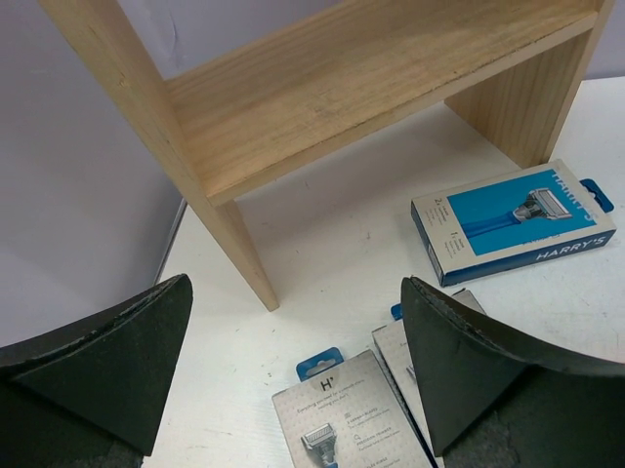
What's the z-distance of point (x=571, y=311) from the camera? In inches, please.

15.7 in.

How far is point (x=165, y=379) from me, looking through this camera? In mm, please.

122 mm.

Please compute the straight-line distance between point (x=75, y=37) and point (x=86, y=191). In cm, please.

32.0 cm.

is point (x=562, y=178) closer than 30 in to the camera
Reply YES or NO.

YES.

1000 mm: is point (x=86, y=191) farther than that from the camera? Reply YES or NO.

NO.

